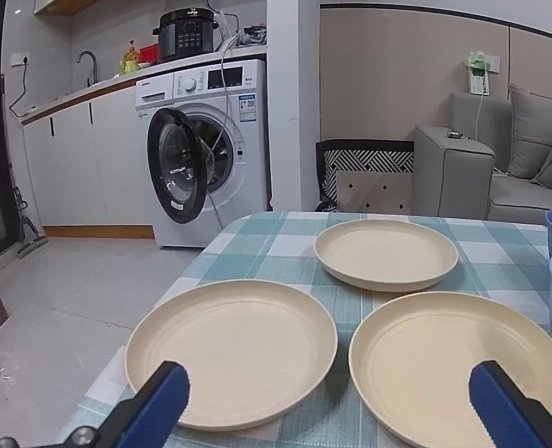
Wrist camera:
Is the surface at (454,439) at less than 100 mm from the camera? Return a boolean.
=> false
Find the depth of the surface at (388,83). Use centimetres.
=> 160.5 cm
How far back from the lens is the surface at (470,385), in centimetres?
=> 9.2 cm
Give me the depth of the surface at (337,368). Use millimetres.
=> 270 mm
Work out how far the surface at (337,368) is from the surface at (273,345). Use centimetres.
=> 6.5 cm
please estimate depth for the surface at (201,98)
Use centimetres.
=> 131.0 cm
